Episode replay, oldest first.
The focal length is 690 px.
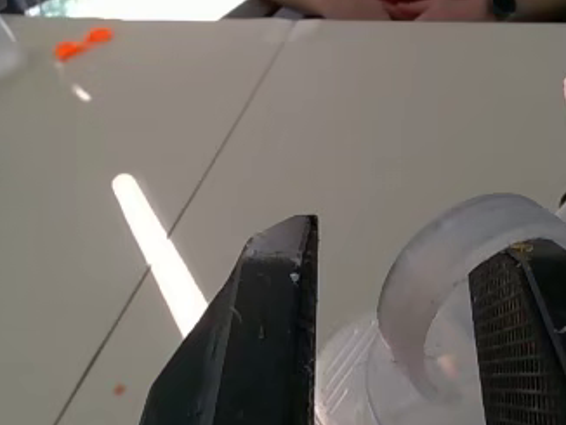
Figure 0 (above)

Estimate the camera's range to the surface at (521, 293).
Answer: 77 mm
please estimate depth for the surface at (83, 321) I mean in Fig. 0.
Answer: 408 mm
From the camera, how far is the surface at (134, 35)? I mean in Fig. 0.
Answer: 751 mm
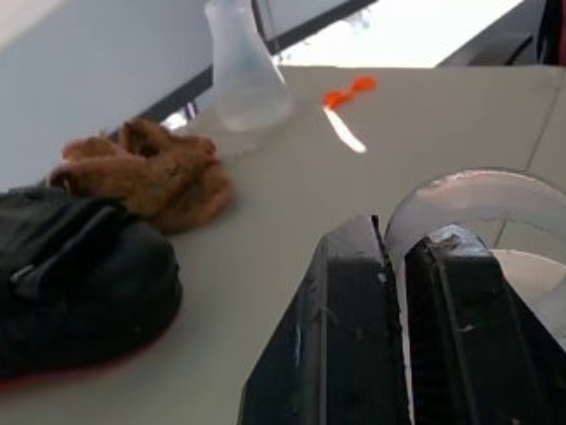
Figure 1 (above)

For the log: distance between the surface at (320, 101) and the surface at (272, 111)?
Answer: 61 mm
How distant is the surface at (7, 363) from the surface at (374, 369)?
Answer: 432 mm
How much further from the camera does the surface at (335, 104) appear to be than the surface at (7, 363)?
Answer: 280 mm
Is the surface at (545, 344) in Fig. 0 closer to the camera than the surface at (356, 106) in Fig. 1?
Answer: Yes
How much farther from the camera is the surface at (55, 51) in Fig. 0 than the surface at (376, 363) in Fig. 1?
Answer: 668 mm
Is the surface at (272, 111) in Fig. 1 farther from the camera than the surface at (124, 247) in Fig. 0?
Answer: Yes
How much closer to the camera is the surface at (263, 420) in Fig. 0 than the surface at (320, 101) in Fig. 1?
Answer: 684 mm
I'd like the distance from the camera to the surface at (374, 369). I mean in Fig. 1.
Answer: 65 mm
